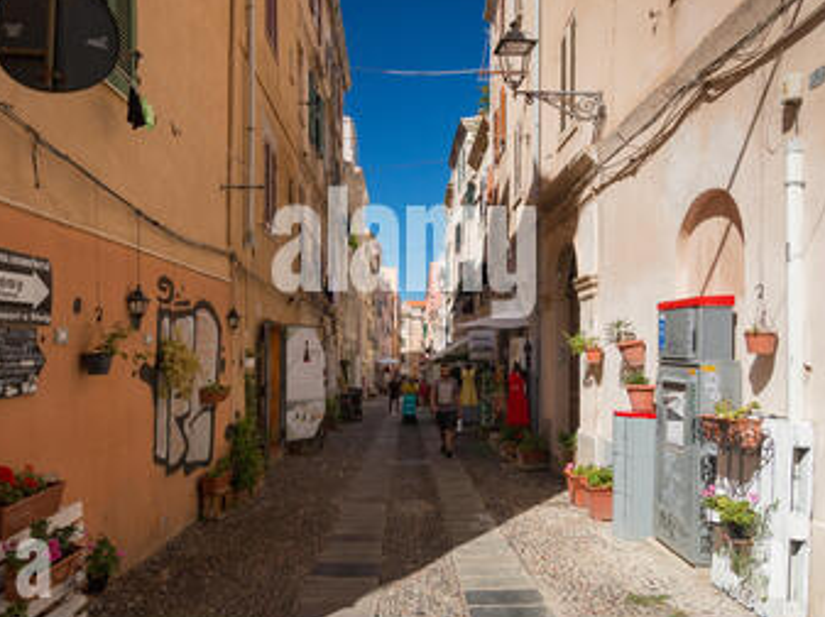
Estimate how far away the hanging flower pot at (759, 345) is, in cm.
505.9
